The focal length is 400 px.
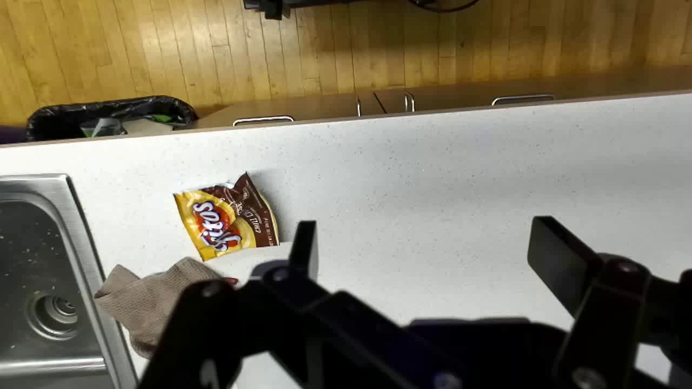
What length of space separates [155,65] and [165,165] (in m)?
0.98

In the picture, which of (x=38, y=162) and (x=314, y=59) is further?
(x=314, y=59)

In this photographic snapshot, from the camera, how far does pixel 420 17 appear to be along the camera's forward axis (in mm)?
1278

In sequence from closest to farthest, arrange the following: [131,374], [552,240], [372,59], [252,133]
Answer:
[552,240] < [252,133] < [131,374] < [372,59]

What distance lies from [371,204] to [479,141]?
175mm

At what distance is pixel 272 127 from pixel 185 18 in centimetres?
100.7

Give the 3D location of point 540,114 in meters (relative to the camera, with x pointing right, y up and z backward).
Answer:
(0.257, 0.109, -0.533)

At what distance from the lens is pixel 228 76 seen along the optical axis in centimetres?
137.3

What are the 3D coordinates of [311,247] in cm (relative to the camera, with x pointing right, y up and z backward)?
(-1.3, -1.8, -13.6)

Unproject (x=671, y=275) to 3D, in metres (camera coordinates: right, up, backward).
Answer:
(0.499, -0.124, -0.613)

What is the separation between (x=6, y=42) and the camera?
1.32 m

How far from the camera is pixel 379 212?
584 millimetres

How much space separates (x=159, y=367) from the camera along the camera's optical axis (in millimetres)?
83

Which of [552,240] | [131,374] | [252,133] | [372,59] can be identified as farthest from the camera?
[372,59]

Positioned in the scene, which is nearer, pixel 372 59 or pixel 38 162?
pixel 38 162

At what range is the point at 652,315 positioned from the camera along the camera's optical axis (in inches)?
4.46

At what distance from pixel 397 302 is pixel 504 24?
3.478 feet

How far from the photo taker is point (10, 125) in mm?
1418

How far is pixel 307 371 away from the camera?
0.10 meters

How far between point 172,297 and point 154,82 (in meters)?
1.04

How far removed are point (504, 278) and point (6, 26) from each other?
1.68m

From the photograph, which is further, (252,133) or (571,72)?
(571,72)

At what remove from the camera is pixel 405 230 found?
0.59 m
